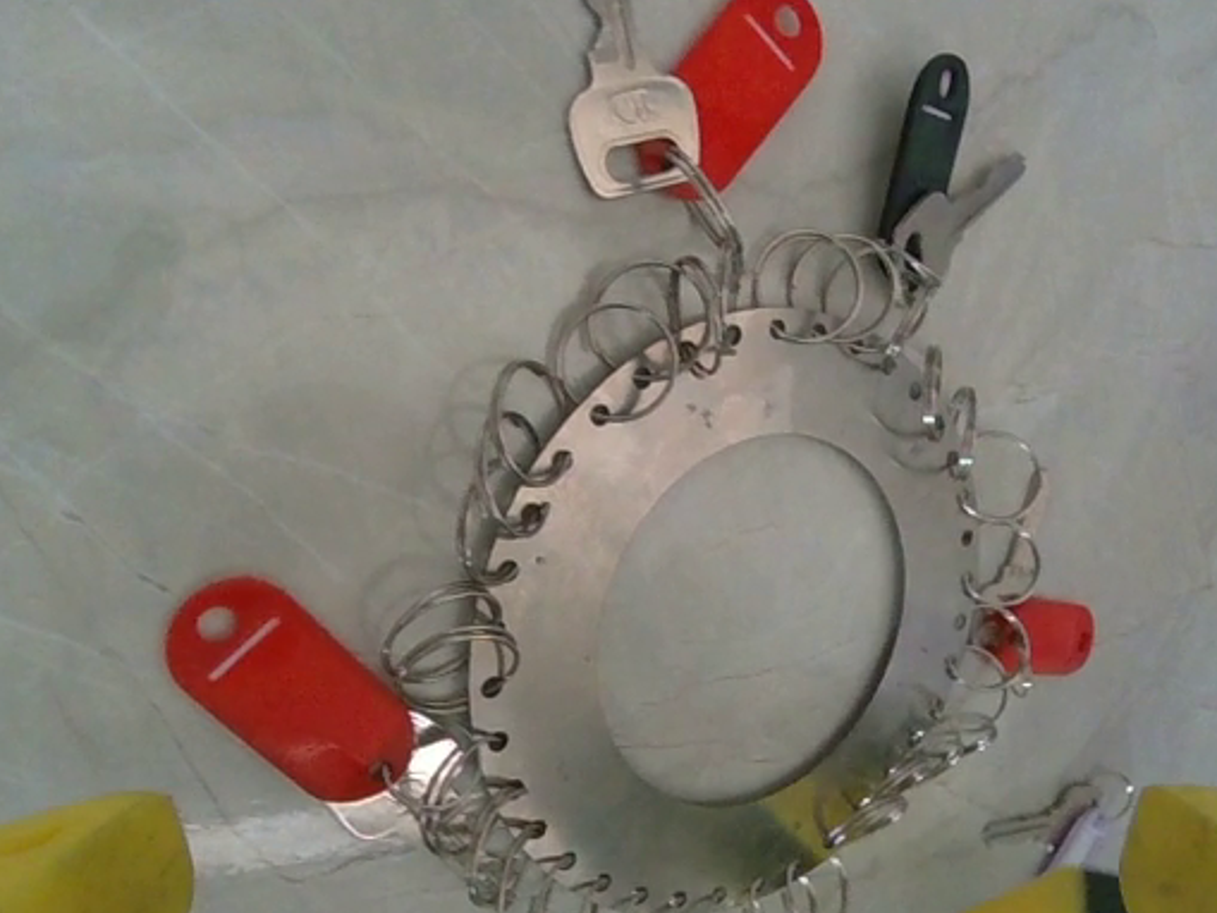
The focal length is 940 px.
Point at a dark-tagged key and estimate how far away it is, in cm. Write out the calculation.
Location: (928, 118)
Opposite edges: (913, 208), (950, 55)
Size in pixels = √((950 − 913)² + (208 − 55)²) = 157 px
Actual size ≈ 3.2 cm
Distance = focal length × actual size ÷ size in pixels = 940 × 3.2 ÷ 157 = 19.2 cm
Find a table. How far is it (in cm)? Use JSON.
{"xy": [185, 266], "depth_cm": 14.1}
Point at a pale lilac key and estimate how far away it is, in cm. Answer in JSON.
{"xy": [1067, 816], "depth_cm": 29.5}
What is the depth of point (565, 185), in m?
0.171
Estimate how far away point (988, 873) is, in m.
0.280
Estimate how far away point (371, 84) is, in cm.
15.0
